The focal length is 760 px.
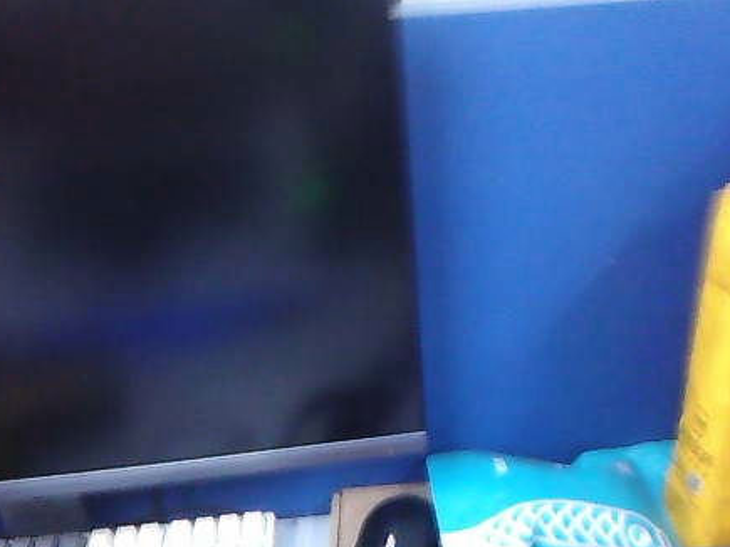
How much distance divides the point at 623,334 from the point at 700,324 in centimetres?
9.3

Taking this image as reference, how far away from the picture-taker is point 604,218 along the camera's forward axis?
0.58 meters

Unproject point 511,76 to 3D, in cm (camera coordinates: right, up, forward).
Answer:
(10.2, 13.7, 52.6)

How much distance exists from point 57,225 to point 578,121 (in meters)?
0.35

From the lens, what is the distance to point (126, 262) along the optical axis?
440mm

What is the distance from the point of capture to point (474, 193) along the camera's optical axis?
0.56 metres

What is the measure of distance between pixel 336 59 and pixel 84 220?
0.532 feet

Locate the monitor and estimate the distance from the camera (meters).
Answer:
(126,180), 0.419 meters

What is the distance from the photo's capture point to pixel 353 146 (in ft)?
1.38

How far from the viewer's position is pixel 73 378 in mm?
471

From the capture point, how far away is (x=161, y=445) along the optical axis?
1.635 feet

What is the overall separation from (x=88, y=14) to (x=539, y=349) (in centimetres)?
41.6

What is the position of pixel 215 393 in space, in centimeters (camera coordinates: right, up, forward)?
(-9.3, -7.5, 48.4)

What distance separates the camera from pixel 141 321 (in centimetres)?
45.8

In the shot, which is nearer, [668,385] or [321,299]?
[321,299]

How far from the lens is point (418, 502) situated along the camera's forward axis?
2.083ft

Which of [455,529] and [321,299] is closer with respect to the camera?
[321,299]

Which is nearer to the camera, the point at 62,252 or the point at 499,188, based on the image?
the point at 62,252
